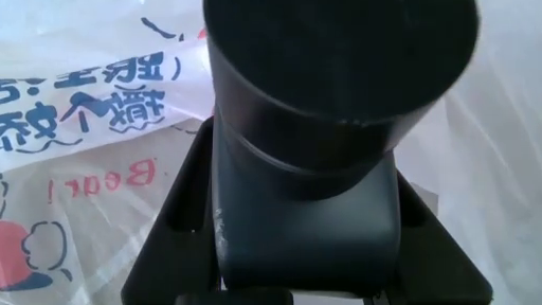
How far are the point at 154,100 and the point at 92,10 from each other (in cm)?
7.2

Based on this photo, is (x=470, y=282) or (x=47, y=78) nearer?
(x=470, y=282)

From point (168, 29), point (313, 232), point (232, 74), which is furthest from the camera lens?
point (168, 29)

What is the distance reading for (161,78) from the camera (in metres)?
0.20

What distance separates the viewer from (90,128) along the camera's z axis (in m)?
0.19

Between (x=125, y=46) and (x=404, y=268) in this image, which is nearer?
(x=404, y=268)

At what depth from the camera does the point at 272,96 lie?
4.2 cm

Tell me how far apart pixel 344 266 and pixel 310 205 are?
0.047ft

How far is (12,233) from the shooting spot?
7.11 inches

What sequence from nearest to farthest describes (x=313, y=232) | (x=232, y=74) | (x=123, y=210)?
(x=232, y=74) < (x=313, y=232) < (x=123, y=210)

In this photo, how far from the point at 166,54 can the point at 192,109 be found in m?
0.04

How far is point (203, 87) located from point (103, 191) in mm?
86

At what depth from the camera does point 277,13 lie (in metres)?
0.04

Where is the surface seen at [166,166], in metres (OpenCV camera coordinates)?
(-0.063, 0.008, 0.206)

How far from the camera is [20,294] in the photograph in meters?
0.17

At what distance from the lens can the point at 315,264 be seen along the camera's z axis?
7.1 cm

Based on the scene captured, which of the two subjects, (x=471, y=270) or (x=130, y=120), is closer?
(x=471, y=270)

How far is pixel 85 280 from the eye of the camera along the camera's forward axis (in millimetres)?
179

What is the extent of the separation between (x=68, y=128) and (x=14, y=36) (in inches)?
2.66

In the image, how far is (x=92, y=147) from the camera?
0.20 meters

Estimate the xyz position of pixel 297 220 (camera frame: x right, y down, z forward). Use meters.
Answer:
(0.005, 0.014, 0.070)

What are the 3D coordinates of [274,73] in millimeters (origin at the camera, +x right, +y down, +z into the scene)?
(0, -10, 42)
